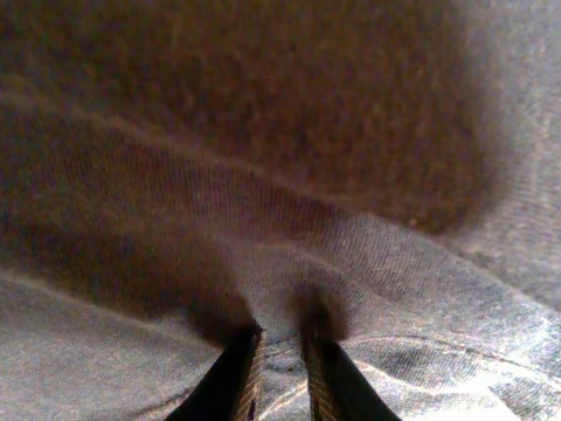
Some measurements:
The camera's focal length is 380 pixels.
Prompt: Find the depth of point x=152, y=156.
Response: That's 0.063 m.

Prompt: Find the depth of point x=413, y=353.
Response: That's 0.099 m.

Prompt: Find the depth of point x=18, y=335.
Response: That's 0.087 m.

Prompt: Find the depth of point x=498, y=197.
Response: That's 0.070 m.

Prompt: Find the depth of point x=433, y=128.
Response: That's 0.062 m.

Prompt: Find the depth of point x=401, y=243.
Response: That's 0.077 m.

